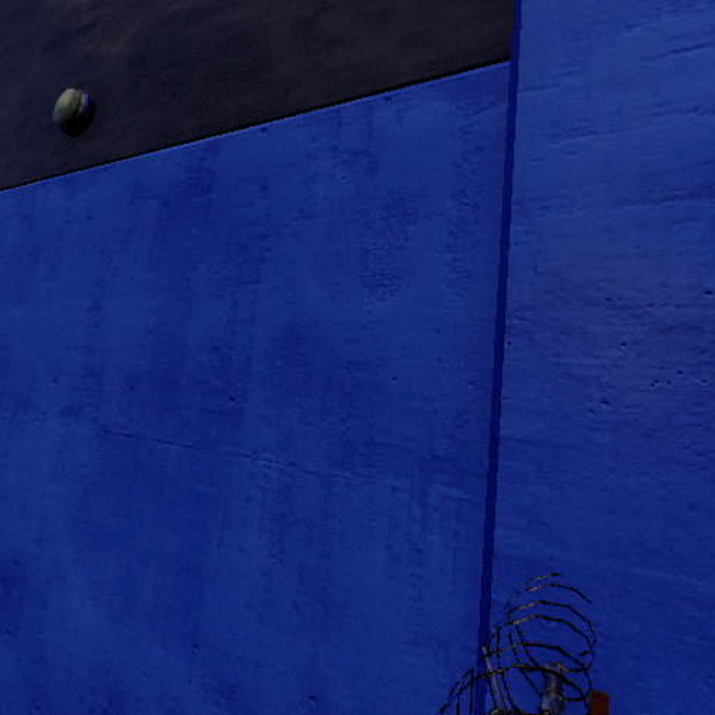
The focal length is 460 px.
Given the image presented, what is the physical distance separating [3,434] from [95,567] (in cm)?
182

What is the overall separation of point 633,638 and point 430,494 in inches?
41.4

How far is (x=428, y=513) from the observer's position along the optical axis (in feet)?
7.78

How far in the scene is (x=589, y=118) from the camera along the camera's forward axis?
1770 millimetres

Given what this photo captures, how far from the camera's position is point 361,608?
248 cm

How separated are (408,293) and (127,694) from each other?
125 inches

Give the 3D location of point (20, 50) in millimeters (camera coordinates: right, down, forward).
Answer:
(-4180, -3822, 5714)

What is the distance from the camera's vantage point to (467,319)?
95.2 inches

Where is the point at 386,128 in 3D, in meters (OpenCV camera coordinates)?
(0.19, -1.46, 2.85)

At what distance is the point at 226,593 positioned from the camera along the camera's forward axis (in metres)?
2.91

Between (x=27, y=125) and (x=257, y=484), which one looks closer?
(x=257, y=484)

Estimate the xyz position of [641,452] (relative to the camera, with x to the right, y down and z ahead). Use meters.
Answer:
(0.96, 0.32, 1.54)

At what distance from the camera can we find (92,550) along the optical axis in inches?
140

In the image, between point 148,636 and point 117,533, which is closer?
point 148,636

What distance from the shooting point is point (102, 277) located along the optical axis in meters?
4.08

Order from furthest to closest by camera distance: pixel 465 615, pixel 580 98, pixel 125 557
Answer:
pixel 125 557
pixel 465 615
pixel 580 98

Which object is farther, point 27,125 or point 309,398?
point 27,125

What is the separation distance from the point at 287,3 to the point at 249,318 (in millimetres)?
2528

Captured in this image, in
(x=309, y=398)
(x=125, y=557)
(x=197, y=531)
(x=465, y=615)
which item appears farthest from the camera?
(x=125, y=557)

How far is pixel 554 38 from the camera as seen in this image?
6.19 ft

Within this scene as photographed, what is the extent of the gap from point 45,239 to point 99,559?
10.3ft

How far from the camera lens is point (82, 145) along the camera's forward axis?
182 inches

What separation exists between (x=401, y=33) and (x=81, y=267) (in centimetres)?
338
